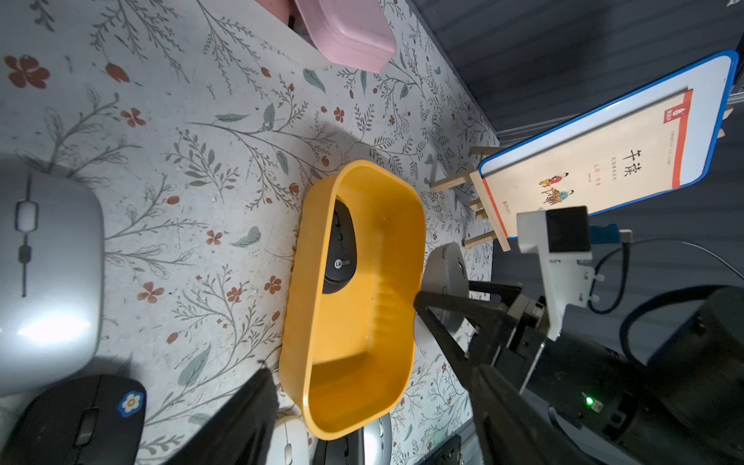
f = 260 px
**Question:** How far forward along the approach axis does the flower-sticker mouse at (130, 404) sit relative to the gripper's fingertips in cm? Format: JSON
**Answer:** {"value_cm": 3.8}

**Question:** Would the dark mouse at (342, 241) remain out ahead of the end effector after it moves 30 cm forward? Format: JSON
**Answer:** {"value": false}

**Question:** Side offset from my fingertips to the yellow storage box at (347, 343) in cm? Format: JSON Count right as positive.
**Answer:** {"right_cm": -2.9}

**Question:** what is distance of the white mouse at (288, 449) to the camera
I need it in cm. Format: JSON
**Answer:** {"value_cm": 24.0}

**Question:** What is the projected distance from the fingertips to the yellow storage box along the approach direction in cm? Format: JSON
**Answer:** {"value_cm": 16.8}

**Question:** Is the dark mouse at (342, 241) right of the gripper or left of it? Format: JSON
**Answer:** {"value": "left"}

